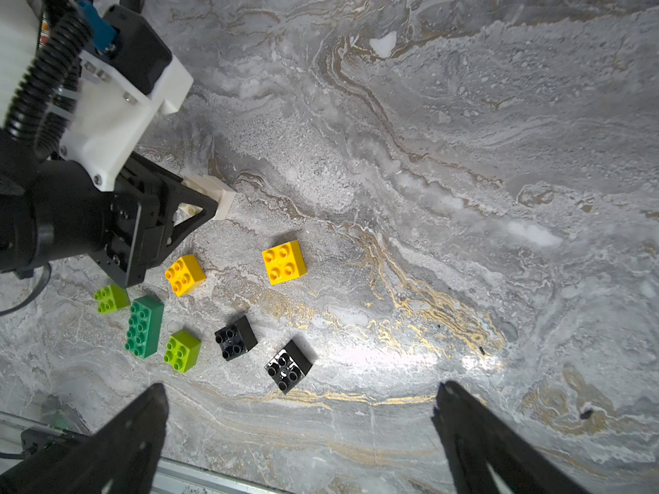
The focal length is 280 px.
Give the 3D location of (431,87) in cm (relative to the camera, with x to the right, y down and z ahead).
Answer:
(8.0, -11.8, 22.6)

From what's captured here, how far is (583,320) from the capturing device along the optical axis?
0.213 m

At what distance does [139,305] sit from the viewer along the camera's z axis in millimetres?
318

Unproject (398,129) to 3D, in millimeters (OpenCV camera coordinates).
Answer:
(57, -92, 236)

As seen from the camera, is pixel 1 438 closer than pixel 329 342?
No

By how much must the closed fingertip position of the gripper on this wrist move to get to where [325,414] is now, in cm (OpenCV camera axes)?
(0.3, 10.7, 18.4)

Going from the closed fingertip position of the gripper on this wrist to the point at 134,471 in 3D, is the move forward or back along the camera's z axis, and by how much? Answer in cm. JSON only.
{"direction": "back", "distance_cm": 1.9}

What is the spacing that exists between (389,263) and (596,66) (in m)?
0.184

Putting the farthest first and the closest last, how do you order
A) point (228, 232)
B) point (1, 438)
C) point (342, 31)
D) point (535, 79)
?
1. point (1, 438)
2. point (228, 232)
3. point (342, 31)
4. point (535, 79)

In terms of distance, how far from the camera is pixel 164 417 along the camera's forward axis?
0.090 metres

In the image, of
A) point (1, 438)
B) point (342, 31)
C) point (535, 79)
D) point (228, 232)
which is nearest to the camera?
point (535, 79)

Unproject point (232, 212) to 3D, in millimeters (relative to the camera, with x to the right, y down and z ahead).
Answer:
(-106, -35, 291)

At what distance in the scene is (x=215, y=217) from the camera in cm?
29.1

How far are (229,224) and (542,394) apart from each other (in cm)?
30.5

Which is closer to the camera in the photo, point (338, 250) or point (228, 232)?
point (338, 250)

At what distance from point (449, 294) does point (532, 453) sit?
0.175 meters

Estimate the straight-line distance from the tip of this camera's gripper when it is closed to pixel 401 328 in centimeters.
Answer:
17.0

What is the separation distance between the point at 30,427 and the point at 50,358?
146mm

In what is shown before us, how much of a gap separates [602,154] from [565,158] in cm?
2.0

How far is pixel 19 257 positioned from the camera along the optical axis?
14.5 centimetres

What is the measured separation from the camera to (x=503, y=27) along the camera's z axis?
209 millimetres

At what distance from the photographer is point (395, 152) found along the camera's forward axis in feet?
0.781

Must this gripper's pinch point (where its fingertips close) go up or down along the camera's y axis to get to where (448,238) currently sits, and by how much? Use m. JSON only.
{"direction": "up", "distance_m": 0.055}

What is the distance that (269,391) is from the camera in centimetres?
29.7

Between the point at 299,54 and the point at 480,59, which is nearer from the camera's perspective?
the point at 480,59

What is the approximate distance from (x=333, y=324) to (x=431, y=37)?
0.789ft

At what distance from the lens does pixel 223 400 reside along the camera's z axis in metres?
0.316
